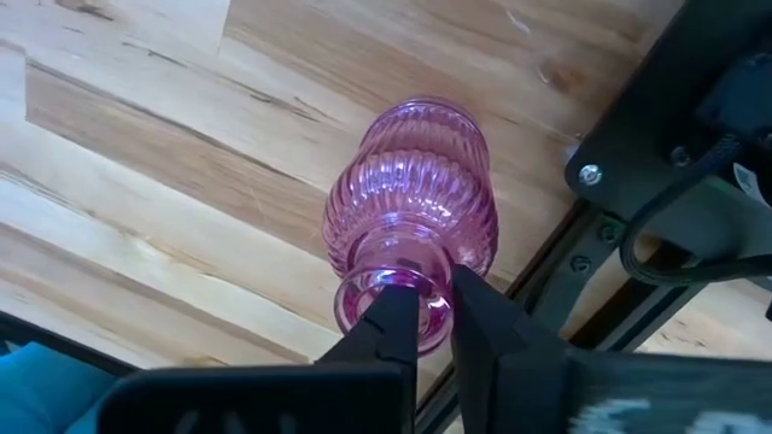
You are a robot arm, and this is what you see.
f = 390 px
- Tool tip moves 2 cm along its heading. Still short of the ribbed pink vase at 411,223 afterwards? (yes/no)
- no
